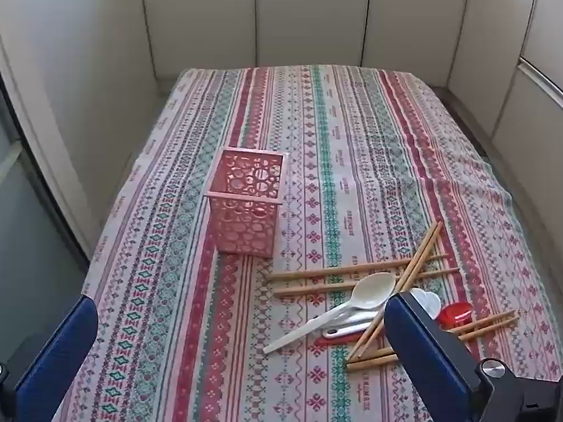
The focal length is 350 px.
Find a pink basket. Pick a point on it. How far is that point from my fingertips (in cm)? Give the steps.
Where the fingertips would meet: at (241, 286), depth ~ 13.1 cm
Pink basket: at (238, 221), depth ~ 36.2 cm
Ahead = object depth - fingertip depth = 36.2 - 13.1 = 23.1 cm
Right of the fingertips ~ -0.3 cm
Down from the fingertips ~ -0.8 cm
Distance = sqrt(ahead**2 + right**2 + down**2) = sqrt(23.1**2 + (-0.3)**2 + (-0.8)**2) = 23.1 cm
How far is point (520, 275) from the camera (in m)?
0.349
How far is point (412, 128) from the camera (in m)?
0.593
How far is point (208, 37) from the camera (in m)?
1.171
